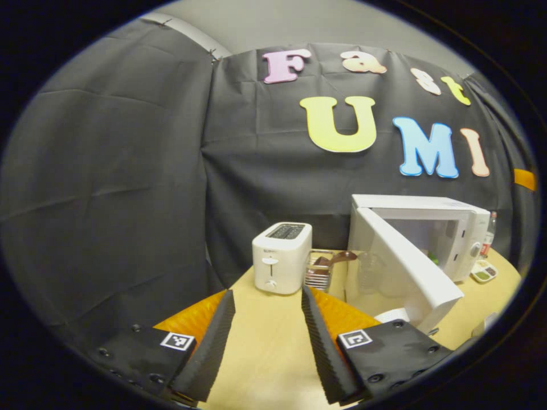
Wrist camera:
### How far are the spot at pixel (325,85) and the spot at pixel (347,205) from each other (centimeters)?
72.5 centimeters

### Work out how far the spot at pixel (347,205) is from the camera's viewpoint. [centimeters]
76.3 centimeters

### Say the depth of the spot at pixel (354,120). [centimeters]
71.9 centimeters

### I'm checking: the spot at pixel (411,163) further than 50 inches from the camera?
nope

